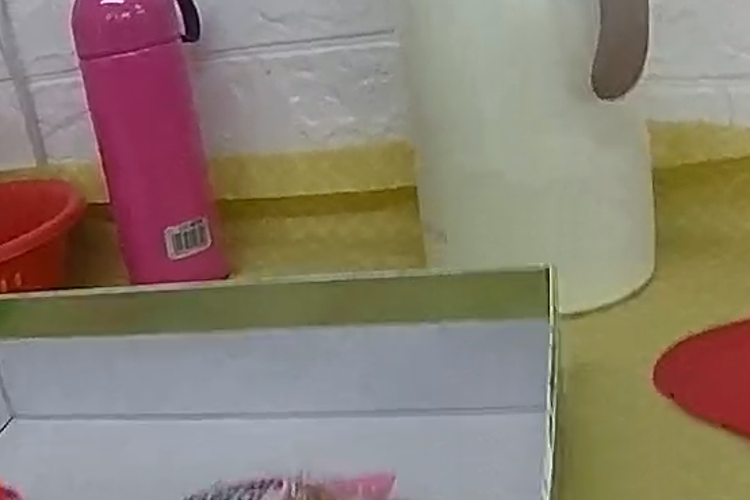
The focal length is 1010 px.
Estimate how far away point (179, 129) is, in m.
0.599
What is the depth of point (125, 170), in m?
0.601
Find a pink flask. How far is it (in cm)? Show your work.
Location: (134, 26)
Opposite edges: (95, 135), (198, 122)
Size in the image = sqrt((198 - 95)**2 + (135 - 122)**2) = 104 px
Real size ~ 6.3 cm
Depth = focal length * real size / size in the image = 1010 * 6.3 / 104 = 61.2 cm
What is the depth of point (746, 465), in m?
0.369
